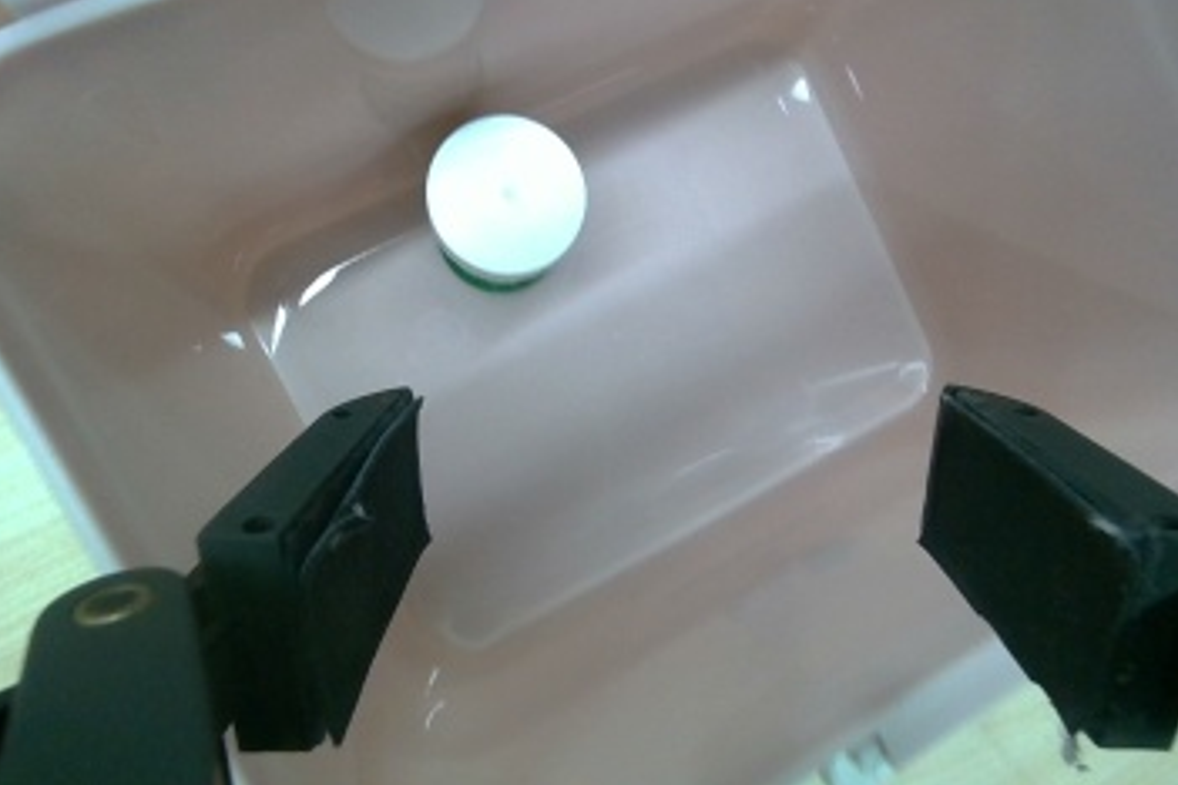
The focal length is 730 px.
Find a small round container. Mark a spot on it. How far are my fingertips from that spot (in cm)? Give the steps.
Where the fingertips would meet: pixel (666, 434), depth ≈ 11.4 cm
Small round container: pixel (508, 196), depth ≈ 18.4 cm
Forward = object depth - fingertip depth = 18.4 - 11.4 = 7.0 cm
Right of the fingertips ≈ -3.4 cm
Down from the fingertips ≈ -5.5 cm
Total distance = √(forward² + right² + down²) = √(7.0² + (-3.4)² + (-5.5)²) = 9.5 cm
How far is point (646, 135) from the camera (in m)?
0.245
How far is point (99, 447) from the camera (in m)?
0.113
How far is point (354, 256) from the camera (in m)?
0.228
